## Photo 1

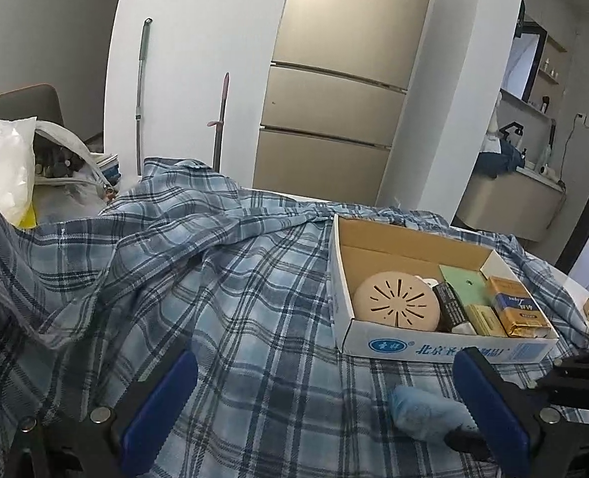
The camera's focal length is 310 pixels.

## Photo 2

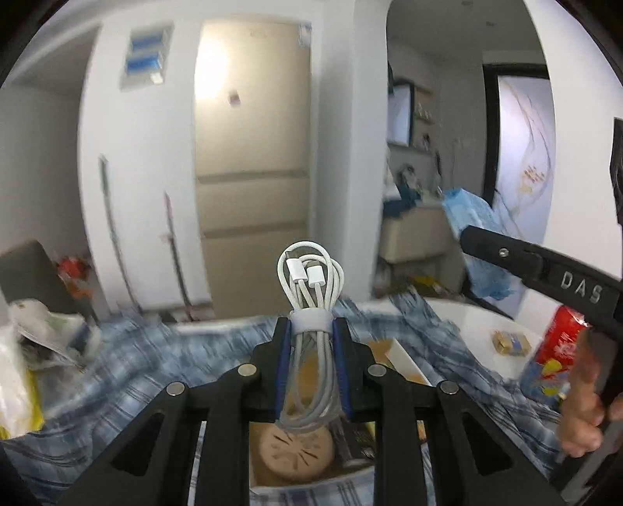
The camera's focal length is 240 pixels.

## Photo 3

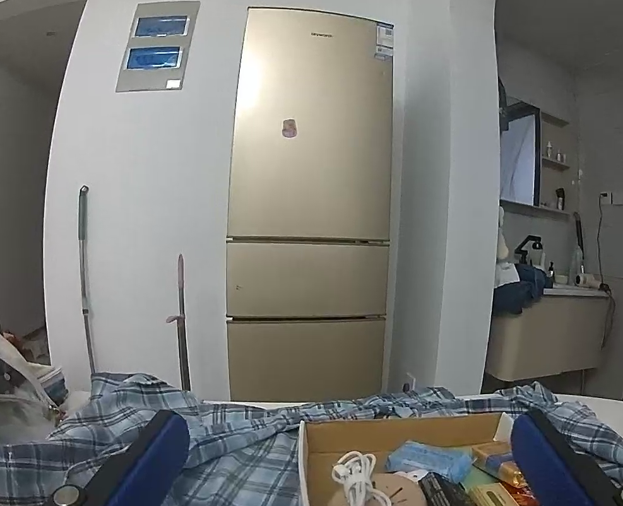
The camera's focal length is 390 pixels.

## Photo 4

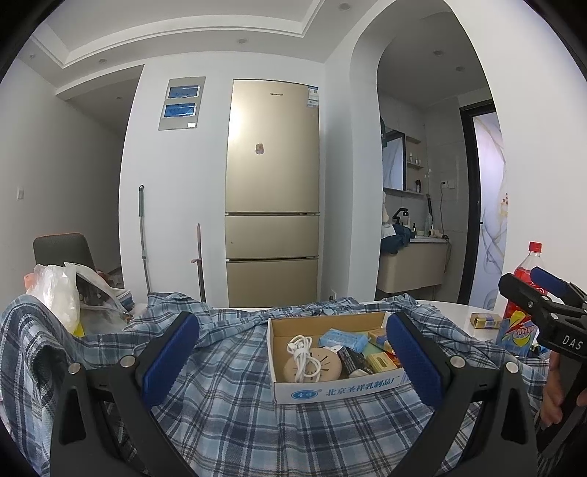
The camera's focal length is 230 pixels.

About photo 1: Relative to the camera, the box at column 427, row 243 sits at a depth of 37.6 cm.
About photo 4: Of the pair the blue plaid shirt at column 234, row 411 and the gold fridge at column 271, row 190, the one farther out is the gold fridge.
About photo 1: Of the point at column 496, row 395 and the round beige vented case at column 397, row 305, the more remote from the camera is the round beige vented case at column 397, row 305.
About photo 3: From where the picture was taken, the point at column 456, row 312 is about 140.6 cm away.
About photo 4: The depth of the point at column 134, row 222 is 143.1 cm.
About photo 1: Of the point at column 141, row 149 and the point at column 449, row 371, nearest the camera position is the point at column 449, row 371.
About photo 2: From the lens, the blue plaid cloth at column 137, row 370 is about 26.5 cm away.
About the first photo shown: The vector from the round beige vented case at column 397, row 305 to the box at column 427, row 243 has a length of 15.1 cm.
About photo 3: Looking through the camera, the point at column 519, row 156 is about 201.4 cm away.
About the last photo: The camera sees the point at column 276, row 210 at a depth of 120.7 cm.
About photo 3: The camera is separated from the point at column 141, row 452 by 7.9 cm.
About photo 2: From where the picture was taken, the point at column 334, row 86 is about 117.2 cm away.
